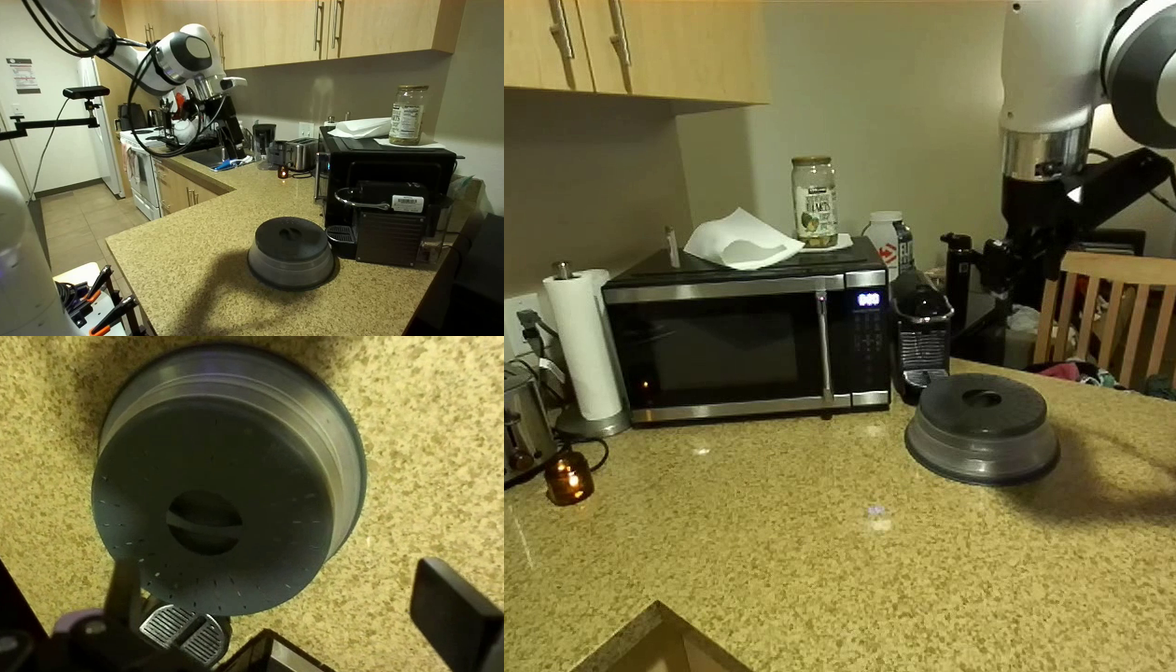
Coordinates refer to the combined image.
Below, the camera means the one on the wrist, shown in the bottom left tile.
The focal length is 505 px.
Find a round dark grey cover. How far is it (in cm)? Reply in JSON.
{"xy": [217, 439], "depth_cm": 38.4}
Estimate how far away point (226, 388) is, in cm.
38.4
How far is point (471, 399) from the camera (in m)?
0.40
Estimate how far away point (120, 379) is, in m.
0.47
